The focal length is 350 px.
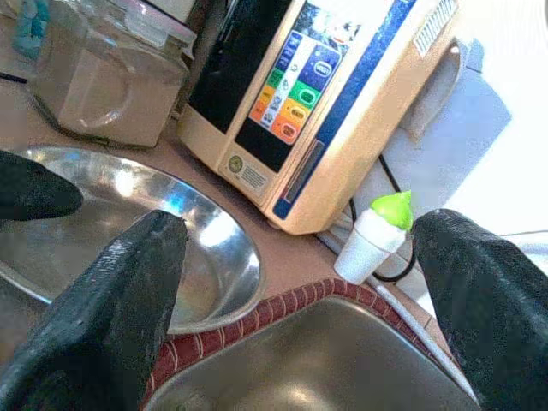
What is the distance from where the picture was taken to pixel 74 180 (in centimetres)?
24.4

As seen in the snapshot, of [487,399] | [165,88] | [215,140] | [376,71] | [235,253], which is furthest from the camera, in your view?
[215,140]

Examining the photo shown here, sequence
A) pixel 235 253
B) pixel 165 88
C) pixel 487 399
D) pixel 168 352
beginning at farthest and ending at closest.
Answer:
pixel 165 88
pixel 235 253
pixel 168 352
pixel 487 399

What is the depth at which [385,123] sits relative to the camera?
35.4 cm

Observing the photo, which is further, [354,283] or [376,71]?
[354,283]

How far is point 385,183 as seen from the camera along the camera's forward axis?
1.491 ft

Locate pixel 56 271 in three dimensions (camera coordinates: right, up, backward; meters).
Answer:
(-0.122, -0.040, -0.192)

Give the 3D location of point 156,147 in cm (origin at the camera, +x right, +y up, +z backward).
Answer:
(-14.3, 6.5, -41.8)

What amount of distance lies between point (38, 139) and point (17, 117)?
0.043 m

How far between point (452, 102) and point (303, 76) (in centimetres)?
20.6

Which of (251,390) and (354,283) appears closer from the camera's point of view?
(251,390)

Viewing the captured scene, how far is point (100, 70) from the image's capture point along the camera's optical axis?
1.018ft

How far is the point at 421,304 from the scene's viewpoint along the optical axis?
0.433 metres

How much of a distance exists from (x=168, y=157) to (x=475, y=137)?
37.0cm

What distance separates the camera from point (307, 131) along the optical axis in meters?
0.340

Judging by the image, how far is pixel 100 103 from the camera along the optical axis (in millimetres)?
323

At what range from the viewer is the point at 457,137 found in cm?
41.7

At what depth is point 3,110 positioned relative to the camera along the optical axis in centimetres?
32.5

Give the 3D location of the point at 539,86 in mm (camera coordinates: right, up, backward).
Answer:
(295, 126, -378)

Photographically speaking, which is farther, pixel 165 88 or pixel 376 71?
pixel 165 88

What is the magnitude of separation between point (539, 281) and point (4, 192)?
0.193 metres

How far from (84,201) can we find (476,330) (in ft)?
0.823

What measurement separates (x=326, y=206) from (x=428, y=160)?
0.163 meters
